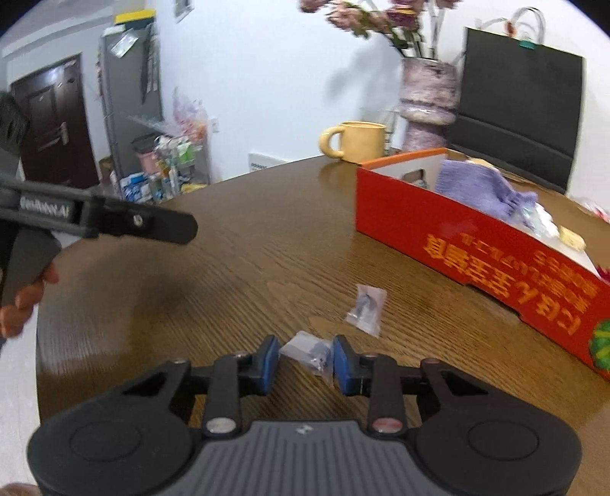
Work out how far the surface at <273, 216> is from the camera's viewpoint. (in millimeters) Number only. 326
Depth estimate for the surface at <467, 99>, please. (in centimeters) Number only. 39.5
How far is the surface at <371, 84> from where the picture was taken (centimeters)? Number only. 64.9
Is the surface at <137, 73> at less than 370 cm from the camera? Yes.
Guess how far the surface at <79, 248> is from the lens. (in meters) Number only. 0.293
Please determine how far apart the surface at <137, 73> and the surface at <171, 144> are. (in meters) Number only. 1.148
